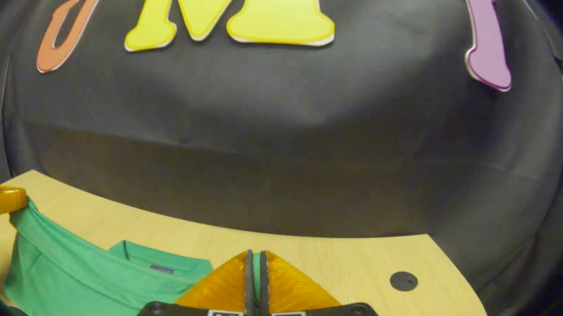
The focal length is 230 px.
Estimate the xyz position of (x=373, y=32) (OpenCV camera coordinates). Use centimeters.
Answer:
(13.0, -19.1, 23.3)

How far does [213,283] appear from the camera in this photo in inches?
3.57

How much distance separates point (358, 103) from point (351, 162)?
9.5cm

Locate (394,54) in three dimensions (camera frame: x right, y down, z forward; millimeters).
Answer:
(156, -155, 237)

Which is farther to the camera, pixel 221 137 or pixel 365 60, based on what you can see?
pixel 221 137

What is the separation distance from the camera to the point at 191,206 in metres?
0.363

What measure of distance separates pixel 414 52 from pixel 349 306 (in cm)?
32.5

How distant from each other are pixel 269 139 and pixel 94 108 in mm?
335

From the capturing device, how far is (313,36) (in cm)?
24.8

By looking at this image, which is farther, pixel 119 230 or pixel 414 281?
pixel 119 230

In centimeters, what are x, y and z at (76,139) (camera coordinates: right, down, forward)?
(-42.0, -4.2, 30.3)

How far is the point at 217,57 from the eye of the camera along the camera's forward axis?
26.8cm

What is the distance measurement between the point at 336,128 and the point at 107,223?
444 mm

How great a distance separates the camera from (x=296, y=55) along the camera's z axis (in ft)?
0.849

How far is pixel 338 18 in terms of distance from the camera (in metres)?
0.236

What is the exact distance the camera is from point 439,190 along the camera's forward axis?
32.4 centimetres

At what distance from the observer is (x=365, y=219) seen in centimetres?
36.4

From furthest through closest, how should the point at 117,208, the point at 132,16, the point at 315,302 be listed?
the point at 117,208
the point at 132,16
the point at 315,302

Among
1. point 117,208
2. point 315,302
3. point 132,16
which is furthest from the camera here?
point 117,208

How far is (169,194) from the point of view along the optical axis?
13.79 inches

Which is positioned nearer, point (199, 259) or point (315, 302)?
point (315, 302)

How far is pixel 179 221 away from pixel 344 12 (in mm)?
489

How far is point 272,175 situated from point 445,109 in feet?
0.966
